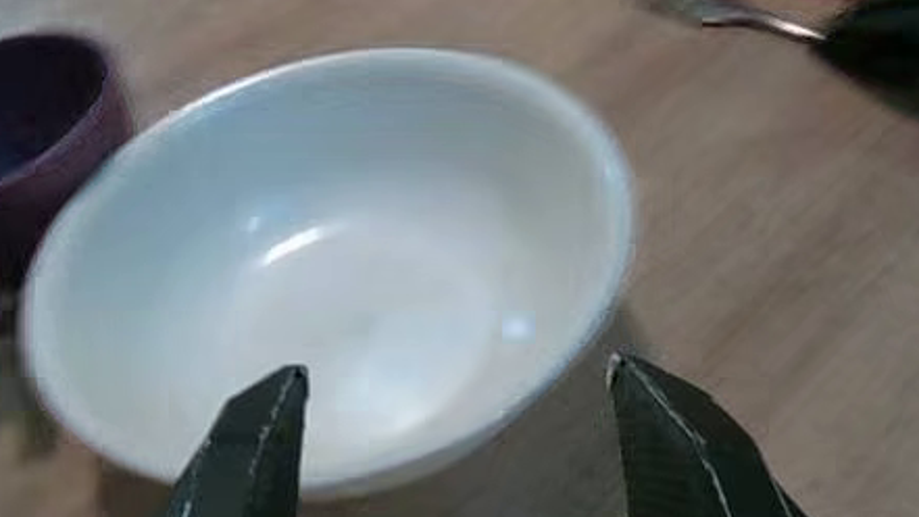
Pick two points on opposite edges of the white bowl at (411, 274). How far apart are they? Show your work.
True size ~ 15.3 cm
Endpoints: (30, 274), (624, 274)
Apparent size = 624 - 30 = 594 px
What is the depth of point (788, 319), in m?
0.228
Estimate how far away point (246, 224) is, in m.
0.272
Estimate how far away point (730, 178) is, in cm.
27.1
